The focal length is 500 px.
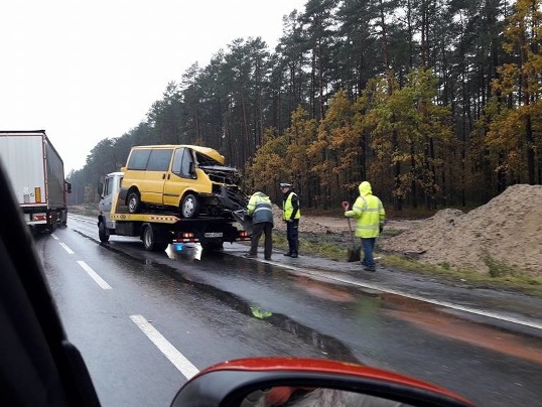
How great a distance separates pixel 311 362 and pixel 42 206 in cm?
2003

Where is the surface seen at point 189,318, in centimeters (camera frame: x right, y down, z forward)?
(-107, 152, 654)

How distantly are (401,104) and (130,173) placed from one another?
2488 centimetres

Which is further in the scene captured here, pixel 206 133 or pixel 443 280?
pixel 206 133

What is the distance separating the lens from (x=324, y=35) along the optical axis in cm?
4327

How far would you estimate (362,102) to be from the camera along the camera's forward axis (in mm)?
41297

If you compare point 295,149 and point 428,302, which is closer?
point 428,302

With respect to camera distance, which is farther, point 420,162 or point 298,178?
point 298,178

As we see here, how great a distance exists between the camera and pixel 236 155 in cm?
7157

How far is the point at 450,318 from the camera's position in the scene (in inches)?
264

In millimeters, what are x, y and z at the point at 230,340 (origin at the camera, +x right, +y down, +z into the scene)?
(-458, 1528, 5573)

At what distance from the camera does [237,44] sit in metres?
54.7

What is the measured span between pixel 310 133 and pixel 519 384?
44185mm

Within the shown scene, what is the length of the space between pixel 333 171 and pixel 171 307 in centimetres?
3887

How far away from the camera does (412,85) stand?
35627 mm

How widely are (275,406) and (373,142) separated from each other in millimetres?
40093

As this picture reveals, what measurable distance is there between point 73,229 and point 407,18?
99.9 feet

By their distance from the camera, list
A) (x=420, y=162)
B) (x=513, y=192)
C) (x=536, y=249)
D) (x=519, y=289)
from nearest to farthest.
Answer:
(x=519, y=289) → (x=536, y=249) → (x=513, y=192) → (x=420, y=162)

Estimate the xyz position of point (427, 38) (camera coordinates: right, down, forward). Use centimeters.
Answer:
(1270, -1336, 4033)

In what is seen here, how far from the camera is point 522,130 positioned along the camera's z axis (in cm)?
3350

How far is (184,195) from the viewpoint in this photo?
14.0m

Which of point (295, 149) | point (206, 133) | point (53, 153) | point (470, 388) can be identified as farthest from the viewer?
point (206, 133)

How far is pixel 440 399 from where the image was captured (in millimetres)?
1499
